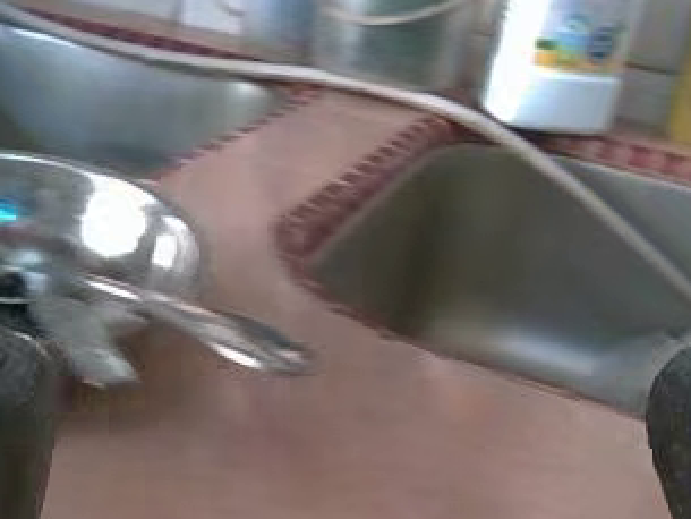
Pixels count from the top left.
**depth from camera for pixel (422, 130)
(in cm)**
Roughly 54.9 centimeters

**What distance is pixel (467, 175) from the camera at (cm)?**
Roughly 57.9 centimeters

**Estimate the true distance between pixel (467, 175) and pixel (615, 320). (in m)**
Roughly 0.134 meters

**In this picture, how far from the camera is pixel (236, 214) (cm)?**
Roughly 37.5 centimeters

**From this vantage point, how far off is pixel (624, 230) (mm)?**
Roughly 563 millimeters

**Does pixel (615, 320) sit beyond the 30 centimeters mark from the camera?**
Yes

